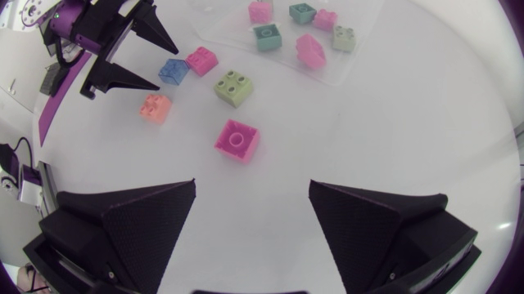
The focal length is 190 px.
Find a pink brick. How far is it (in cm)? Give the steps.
Position in the image: (237, 142)
Endpoints: (230, 156), (245, 125)
Span in the image = sqrt((245 - 230)**2 + (156 - 125)**2) = 34 px
True span ~ 3.2 cm
Distance from the camera = focal length * true span / span in the image = 190 * 3.2 / 34 = 17.9 cm
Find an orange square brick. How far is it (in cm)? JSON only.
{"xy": [155, 107], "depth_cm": 20.2}
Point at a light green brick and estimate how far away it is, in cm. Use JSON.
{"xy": [345, 40], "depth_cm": 20.1}
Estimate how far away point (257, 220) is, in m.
0.159
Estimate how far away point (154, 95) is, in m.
0.210
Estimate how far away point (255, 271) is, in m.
0.140
